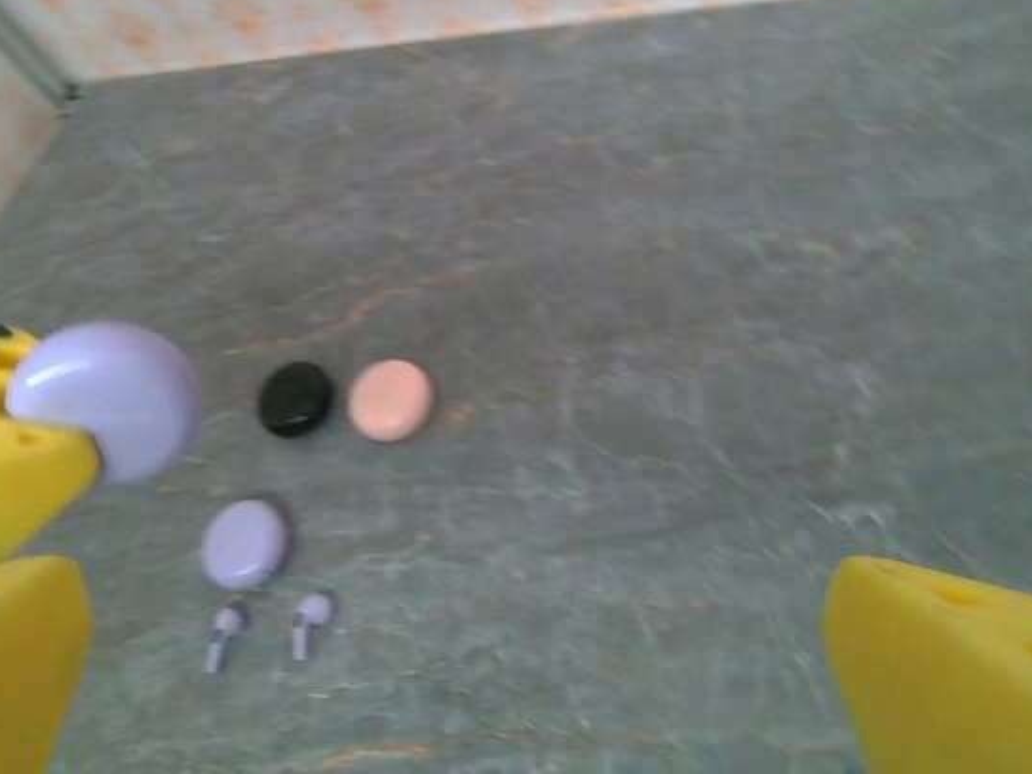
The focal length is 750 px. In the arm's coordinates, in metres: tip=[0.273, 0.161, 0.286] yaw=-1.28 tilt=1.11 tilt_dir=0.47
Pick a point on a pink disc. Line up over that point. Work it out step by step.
Pink disc: at (392, 392)
Going straight down, the gripper lands at: (685, 766)
Offset right in the picture ≈ -0.129 m
Offset up in the picture ≈ 0.188 m
Picture right, in the arm's axes = (cos(yaw), sin(yaw)) = (cos(-1.28), sin(-1.28)) = (0.287, -0.958)
Picture up, in the arm's axes = (-sin(yaw), cos(yaw)) = (0.958, 0.287)
Move = offset right · picture right + offset up · picture up = -0.129 · (0.287, -0.958) + 0.188 · (0.958, 0.287) = (0.143, 0.178) m
Goal = tip + move = (0.273, 0.161) + (0.143, 0.178) = (0.416, 0.339) m
Distance to move = √(0.143² + 0.178²) = 0.228 m
Lined up before moving (within 0.02 m)? 0.228 ≥ 0.02, so no
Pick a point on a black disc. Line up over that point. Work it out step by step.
Black disc: at (295, 394)
Going straight down, the gripper lands at: (685, 766)
Offset right in the picture ≈ -0.192 m
Offset up in the picture ≈ 0.197 m
Picture right, in the arm's axes = (cos(yaw), sin(yaw)) = (cos(-1.28), sin(-1.28)) = (0.287, -0.958)
Picture up, in the arm's axes = (-sin(yaw), cos(yaw)) = (0.958, 0.287)
Move = offset right · picture right + offset up · picture up = -0.192 · (0.287, -0.958) + 0.197 · (0.958, 0.287) = (0.134, 0.240) m
Goal = tip + move = (0.273, 0.161) + (0.134, 0.240) = (0.407, 0.401) m
Distance to move = √(0.134² + 0.240²) = 0.275 m
Lined up before moving (within 0.02 m)? 0.275 ≥ 0.02, so no
